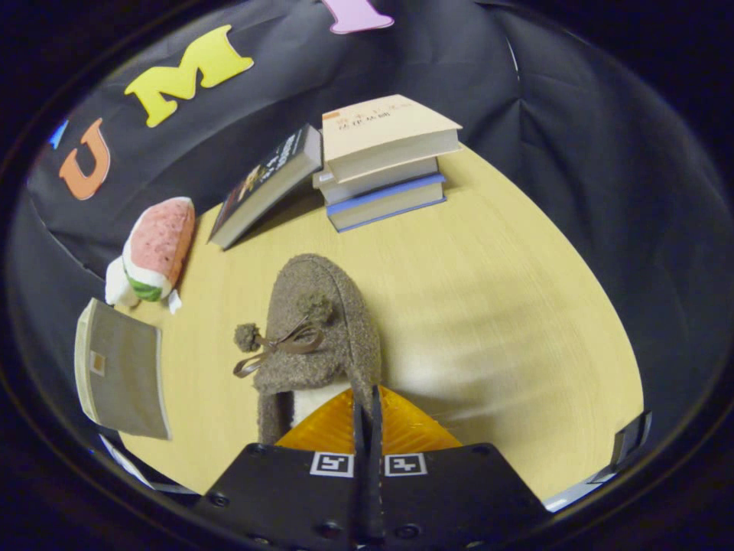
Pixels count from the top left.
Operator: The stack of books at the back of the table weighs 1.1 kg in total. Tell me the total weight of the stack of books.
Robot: 1.1 kg
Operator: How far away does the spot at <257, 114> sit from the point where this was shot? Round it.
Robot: Roughly 45 centimetres.
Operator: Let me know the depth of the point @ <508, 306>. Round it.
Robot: Roughly 22 centimetres.
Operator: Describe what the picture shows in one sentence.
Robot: A gripper with orange fingers is at a fuzzy brown slipper on a light wooden table, with books, a plush watermelon slice and a greyish case nearby, in front of black fabric with colourful letters.
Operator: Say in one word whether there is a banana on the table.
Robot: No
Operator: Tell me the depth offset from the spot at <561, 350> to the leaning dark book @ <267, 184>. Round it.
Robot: Roughly 15 centimetres.
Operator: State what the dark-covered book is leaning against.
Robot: The dark-covered book is leaning against the stack of books.
